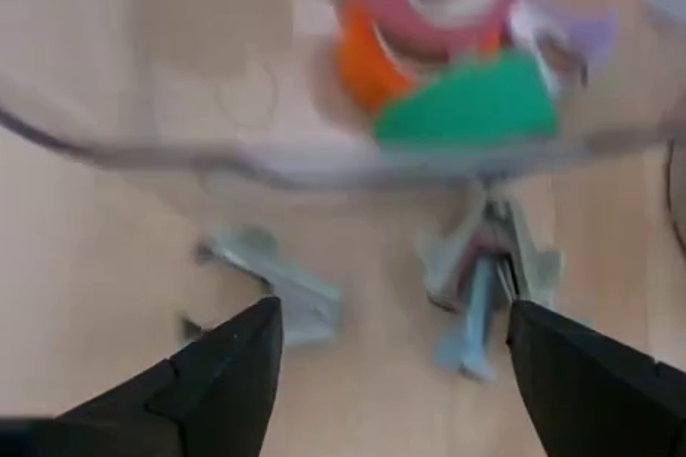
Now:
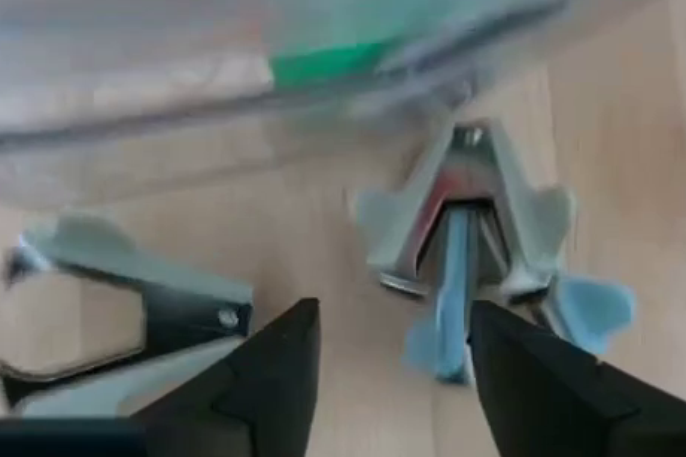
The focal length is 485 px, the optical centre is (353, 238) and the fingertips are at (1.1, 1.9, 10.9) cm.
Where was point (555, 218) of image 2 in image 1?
[551, 267]
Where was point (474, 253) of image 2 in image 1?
[492, 287]
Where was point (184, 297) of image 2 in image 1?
[300, 291]
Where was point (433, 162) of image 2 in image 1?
[471, 221]
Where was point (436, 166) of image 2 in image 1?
[475, 226]
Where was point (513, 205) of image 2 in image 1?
[523, 256]
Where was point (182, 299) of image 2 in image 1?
[299, 292]
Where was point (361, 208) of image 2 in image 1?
[422, 243]
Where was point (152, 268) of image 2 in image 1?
[287, 266]
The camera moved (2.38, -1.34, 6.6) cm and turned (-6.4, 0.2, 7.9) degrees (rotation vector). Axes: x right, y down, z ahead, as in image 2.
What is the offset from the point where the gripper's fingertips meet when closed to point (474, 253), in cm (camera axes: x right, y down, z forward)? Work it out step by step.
Match in image 1: (492, 287)
Lens distortion: small
Without the rotation = (492, 287) rotated by (6.4, -0.2, -7.9) degrees = (491, 213)
Parallax in y = 213 - 253 = -40 px
Pixels from centre = 213 - 238 = -25 px
Depth = (focal length * move down - pixels from centre * move ahead) / parallax = (485 * (-1.34) - (-25) * 6.6) / (-40) = (-649.9 - (-165)) / (-40) = -484.9 / (-40) = 12.1 cm
Right of the camera = (x - centre x) * depth / focal length = (474 - 353) * 12.1 / 485 = 3.0 cm
Down from the camera = (y - centre y) * depth / focal length = (253 - 238) * 12.1 / 485 = 0.4 cm
From the fingertips = (right, down, depth) - fingertips = (3.0, 0.4, 12.1) - (1.1, 1.9, 10.9) = (1.9, -1.5, 1.2) cm
Between the fingers? no
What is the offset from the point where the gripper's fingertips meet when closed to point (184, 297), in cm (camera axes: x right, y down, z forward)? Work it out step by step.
Match in image 1: (300, 291)
Lens distortion: small
Without the rotation = (300, 291) rotated by (6.4, -0.2, -7.9) degrees = (303, 244)
Parallax in x = 303 - 184 = 119 px
Pixels from centre = 303 - 353 = -50 px
Depth = (focal length * move right - pixels from centre * move ahead) / parallax = (485 * 2.38 - (-50) * 6.6) / 119 = (1154.3 - (-330)) / 119 = 1484.3 / 119 = 12.5 cm
Right of the camera = (x - centre x) * depth / focal length = (184 - 353) * 12.5 / 485 = -4.4 cm
Down from the camera = (y - centre y) * depth / focal length = (297 - 238) * 12.5 / 485 = 1.5 cm
From the fingertips = (right, down, depth) - fingertips = (-4.4, 1.5, 12.5) - (1.1, 1.9, 10.9) = (-5.5, -0.4, 1.6) cm
Between the fingers? no
